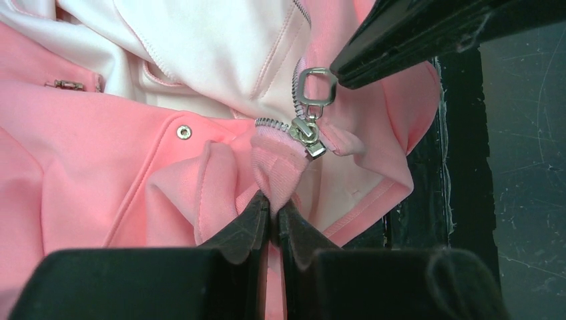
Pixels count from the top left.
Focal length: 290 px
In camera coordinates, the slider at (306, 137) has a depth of 11.7cm.
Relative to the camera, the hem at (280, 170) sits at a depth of 11.7cm.
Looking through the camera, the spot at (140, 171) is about 25.5cm away.
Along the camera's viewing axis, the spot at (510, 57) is 33.7cm out.
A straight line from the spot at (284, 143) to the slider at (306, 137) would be 0.9cm long.
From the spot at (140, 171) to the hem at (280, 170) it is 18.5cm.
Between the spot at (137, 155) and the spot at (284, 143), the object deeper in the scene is the spot at (137, 155).
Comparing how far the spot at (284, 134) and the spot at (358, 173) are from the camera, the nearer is the spot at (284, 134).
